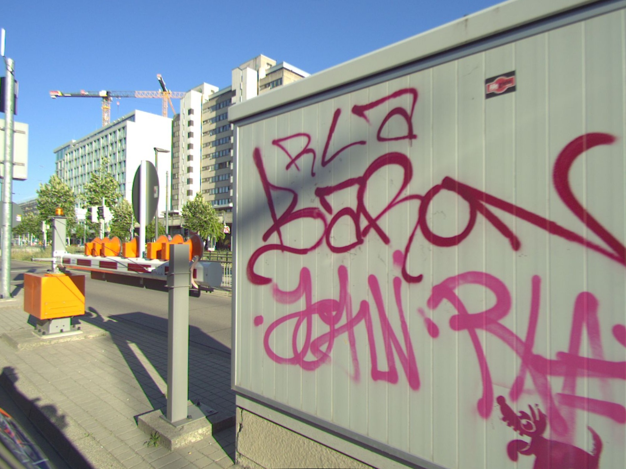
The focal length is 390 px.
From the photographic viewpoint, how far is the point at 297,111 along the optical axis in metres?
1.79

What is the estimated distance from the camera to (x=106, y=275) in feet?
54.6

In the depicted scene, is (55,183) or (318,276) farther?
(55,183)

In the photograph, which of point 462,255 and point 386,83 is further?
point 462,255

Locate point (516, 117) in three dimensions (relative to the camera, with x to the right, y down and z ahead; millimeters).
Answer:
(646, -362, 1228)

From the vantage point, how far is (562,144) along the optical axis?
4.06 ft

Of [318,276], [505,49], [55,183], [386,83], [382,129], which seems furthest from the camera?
[55,183]

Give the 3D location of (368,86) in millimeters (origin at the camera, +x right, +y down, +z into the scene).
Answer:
(223, -576, 1560)

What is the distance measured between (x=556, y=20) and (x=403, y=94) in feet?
1.62

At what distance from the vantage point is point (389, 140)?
1574 mm

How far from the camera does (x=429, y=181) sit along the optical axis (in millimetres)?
1342

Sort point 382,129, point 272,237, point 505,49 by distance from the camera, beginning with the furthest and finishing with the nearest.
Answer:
point 272,237, point 382,129, point 505,49

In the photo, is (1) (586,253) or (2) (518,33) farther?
(2) (518,33)

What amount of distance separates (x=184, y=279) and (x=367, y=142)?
12097mm

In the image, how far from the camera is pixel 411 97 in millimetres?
1417

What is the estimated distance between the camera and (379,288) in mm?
9106

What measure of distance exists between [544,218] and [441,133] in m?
0.42

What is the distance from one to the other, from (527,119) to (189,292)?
1093 cm

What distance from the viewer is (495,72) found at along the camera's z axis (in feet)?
4.39

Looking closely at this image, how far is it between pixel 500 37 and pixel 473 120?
0.85 ft

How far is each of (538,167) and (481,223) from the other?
27 centimetres

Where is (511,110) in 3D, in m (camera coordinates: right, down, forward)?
(0.68, -0.42, 1.33)

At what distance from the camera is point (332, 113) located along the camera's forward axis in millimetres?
1660
